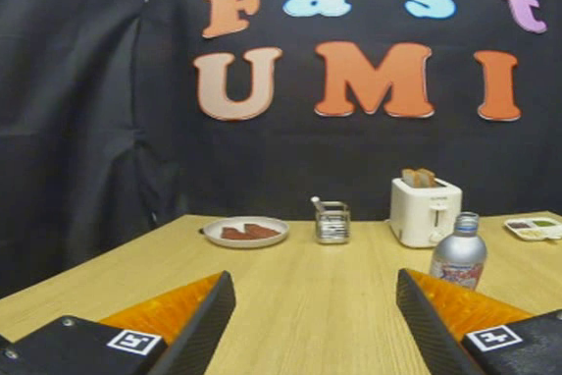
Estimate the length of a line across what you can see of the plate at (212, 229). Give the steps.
Real size ≈ 20.6 cm
Opposite edges: (202, 232), (287, 232)
Size in the image = 287 − 202 = 85 px
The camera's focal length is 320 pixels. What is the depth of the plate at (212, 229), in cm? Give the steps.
Distance = focal length × real size ÷ size in the image = 320 × 20.6 ÷ 85 = 77.6 cm
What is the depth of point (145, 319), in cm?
9.6
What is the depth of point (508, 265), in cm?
49.2
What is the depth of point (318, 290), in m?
0.478
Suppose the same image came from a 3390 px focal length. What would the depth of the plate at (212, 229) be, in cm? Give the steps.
Distance = focal length × real size ÷ size in the image = 3390 × 20.6 ÷ 85 = 821.6 cm
